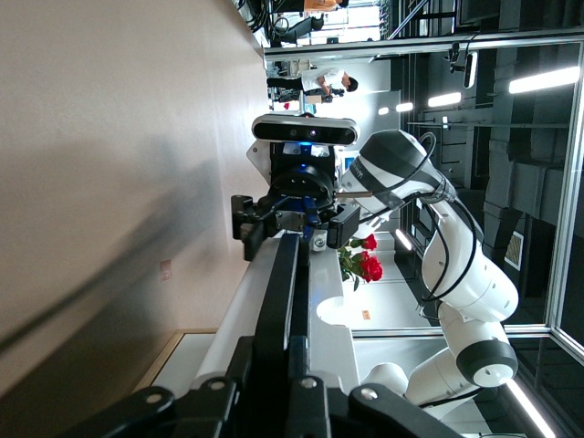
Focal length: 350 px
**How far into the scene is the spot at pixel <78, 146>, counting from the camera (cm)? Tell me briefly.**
About 27.4 centimetres from the camera.

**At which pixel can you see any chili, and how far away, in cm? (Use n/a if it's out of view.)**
n/a

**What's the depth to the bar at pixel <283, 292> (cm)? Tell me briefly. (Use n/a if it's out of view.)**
Depth: 18.1 centimetres.

